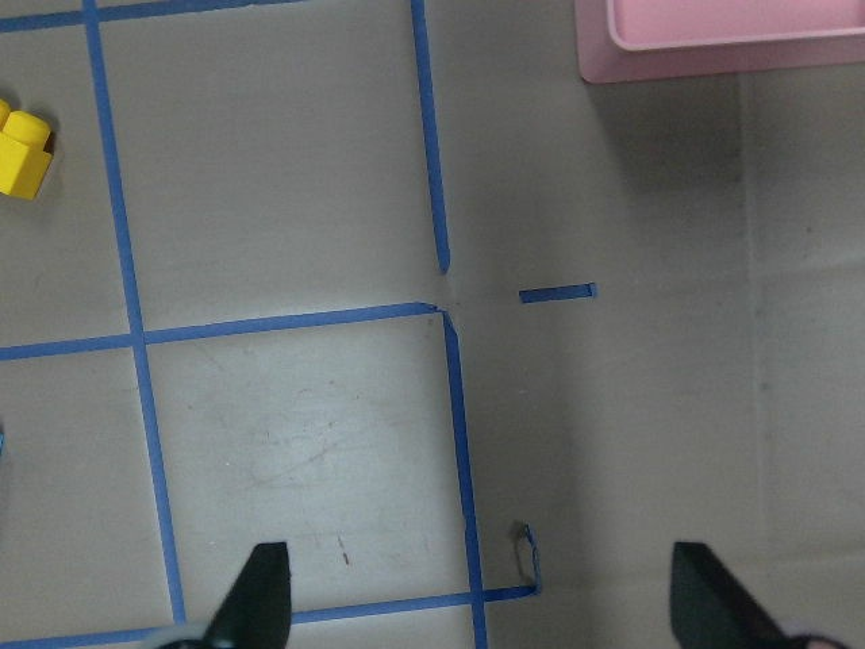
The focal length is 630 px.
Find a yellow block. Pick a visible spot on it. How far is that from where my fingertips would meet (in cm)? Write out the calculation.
Where the fingertips would meet: at (484, 551), depth ≈ 16.0 cm
Yellow block: at (20, 152), depth ≈ 43.8 cm
Forward = object depth − fingertip depth = 43.8 − 16.0 = 27.8 cm
Right of the fingertips ≈ -30.4 cm
Down from the fingertips ≈ -18.0 cm
Total distance = √(forward² + right² + down²) = √(27.8² + (-30.4)² + (-18.0)²) = 45.0 cm
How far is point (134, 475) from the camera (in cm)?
49.3
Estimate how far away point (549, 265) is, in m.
0.485
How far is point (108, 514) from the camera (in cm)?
49.5
